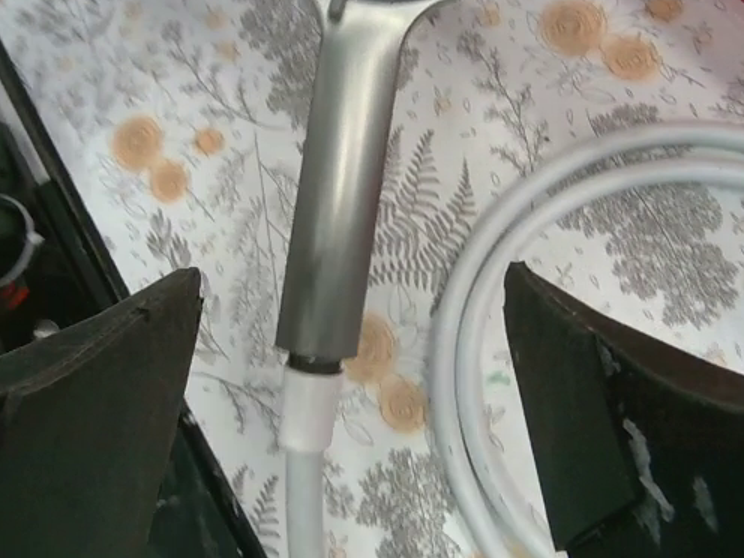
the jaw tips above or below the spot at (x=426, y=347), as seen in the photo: Above.
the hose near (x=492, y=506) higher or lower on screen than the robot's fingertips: Lower.
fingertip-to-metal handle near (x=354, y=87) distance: 8.9 centimeters.
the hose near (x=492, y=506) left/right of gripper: Right.
